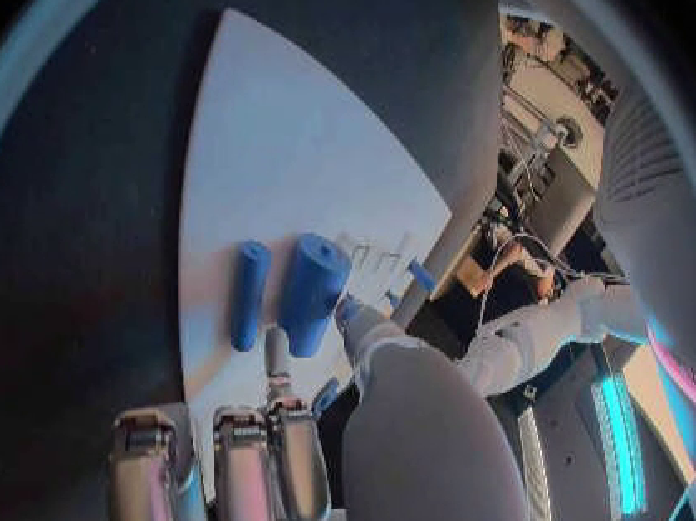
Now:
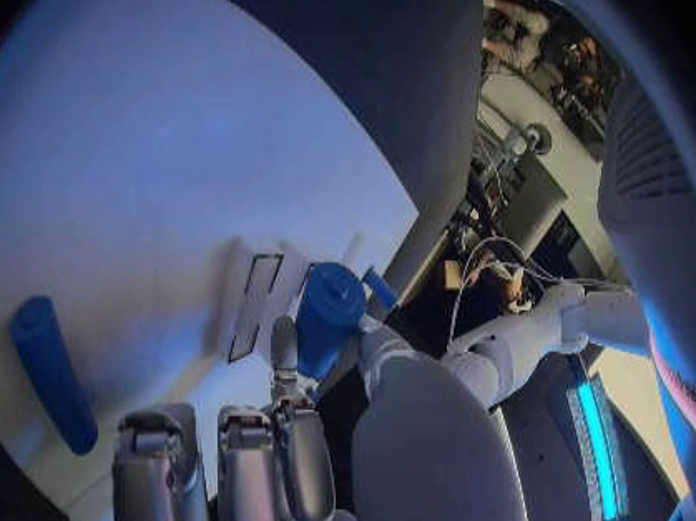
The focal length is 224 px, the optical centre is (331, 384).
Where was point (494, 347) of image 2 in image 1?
[518, 333]
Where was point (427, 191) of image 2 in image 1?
[459, 194]
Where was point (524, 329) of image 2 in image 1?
[546, 318]
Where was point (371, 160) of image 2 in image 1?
[419, 179]
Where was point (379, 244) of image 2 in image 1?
[423, 239]
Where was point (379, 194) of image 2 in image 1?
[423, 202]
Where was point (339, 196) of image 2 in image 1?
[398, 205]
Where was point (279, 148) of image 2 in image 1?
[371, 177]
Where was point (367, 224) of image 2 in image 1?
[414, 224]
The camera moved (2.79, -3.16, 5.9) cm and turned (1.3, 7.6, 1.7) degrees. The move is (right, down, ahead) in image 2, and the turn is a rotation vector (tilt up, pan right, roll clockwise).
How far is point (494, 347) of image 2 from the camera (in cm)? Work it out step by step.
In image 1: (518, 333)
Lens distortion: too large to triangulate
Depth by eye: about 32.0 cm
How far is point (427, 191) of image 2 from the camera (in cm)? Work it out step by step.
In image 1: (459, 194)
Lens distortion: too large to triangulate
Depth by eye: about 24.0 cm
